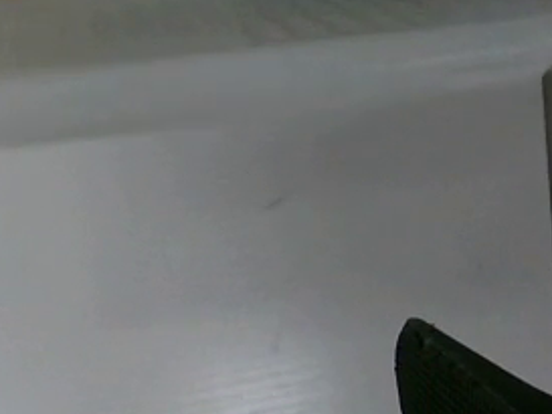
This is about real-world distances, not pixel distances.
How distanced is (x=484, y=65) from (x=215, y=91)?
2.71 inches

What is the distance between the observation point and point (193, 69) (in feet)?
0.619

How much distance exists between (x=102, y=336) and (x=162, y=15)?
121 mm

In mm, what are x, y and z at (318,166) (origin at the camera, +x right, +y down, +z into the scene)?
(16, -15, 308)

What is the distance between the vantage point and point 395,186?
0.316m

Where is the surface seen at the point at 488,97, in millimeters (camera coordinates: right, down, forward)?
(82, -42, 319)

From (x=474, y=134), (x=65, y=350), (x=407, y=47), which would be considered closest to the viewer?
(x=407, y=47)

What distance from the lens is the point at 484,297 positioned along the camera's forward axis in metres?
0.332

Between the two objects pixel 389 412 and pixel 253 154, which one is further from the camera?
pixel 389 412

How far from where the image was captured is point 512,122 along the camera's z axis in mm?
323

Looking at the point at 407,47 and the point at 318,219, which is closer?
the point at 407,47

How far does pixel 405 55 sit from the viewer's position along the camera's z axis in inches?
7.88

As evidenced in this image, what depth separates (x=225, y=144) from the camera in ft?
0.979

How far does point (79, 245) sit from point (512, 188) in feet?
0.566

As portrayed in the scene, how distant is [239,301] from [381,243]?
61 millimetres

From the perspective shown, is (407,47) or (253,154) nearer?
(407,47)

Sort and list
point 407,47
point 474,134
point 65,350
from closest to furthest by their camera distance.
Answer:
point 407,47 → point 65,350 → point 474,134

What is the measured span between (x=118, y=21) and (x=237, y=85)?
0.095 m

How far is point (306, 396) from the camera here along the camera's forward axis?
1.051ft

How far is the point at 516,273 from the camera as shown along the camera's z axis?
1.094 feet

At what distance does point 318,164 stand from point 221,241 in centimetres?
4.7

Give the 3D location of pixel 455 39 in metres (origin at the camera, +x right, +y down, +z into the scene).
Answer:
(0.044, -0.041, 0.203)

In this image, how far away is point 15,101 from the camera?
0.590 feet
